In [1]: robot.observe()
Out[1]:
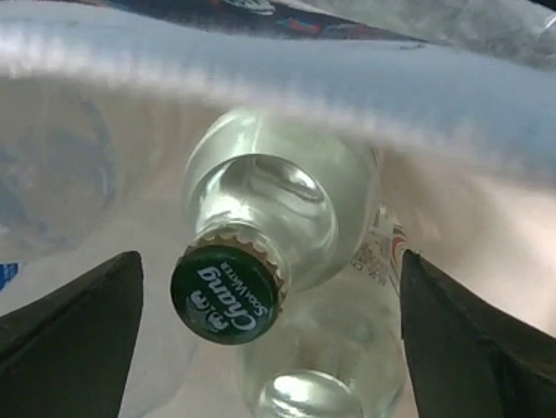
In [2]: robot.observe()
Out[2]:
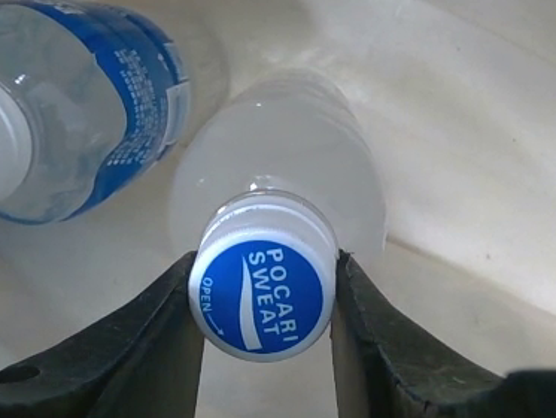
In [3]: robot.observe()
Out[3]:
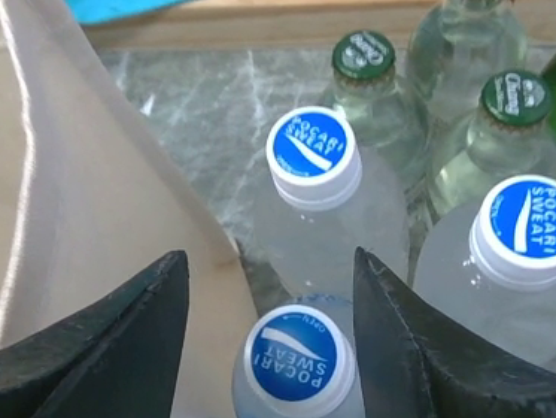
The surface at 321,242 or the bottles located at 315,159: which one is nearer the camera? bottles located at 315,159
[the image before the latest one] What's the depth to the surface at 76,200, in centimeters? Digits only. 16.3
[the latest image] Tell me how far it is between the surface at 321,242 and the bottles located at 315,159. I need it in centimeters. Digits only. 4.2
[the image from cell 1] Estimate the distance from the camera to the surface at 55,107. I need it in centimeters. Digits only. 14.9
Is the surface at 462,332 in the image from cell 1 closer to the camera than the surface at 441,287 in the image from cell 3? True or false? true
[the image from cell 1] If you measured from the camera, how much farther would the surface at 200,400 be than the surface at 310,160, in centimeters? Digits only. 7.7
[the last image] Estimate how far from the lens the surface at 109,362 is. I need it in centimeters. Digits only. 8.9
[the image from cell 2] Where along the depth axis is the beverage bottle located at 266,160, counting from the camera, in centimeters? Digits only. 16.1
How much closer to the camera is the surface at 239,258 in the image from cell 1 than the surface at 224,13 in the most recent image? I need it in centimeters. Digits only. 30.8
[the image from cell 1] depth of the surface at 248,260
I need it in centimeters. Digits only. 13.6
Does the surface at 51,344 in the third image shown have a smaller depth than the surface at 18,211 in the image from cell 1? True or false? true
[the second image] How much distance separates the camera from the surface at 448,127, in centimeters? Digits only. 30.5
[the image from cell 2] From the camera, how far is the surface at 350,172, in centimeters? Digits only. 16.3
